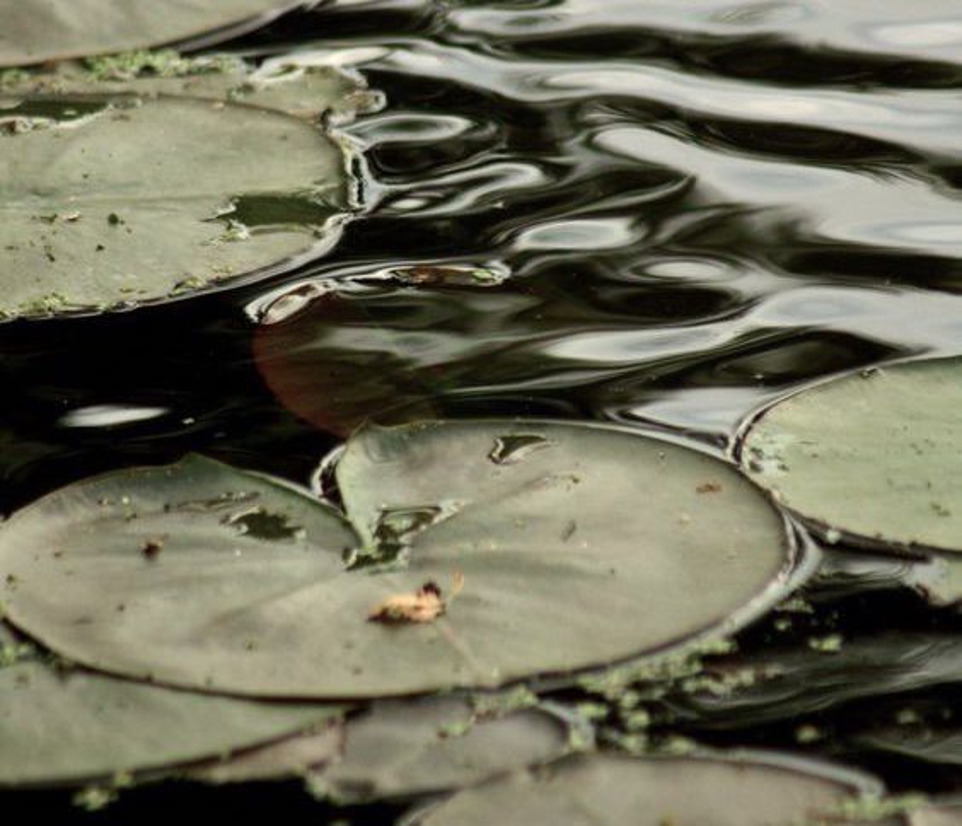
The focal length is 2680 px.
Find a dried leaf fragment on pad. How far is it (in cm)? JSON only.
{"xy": [417, 604], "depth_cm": 72.7}
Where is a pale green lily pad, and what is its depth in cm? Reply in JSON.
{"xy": [435, 748], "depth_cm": 68.5}
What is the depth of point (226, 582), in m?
0.744
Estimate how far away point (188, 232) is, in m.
0.959
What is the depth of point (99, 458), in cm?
83.2
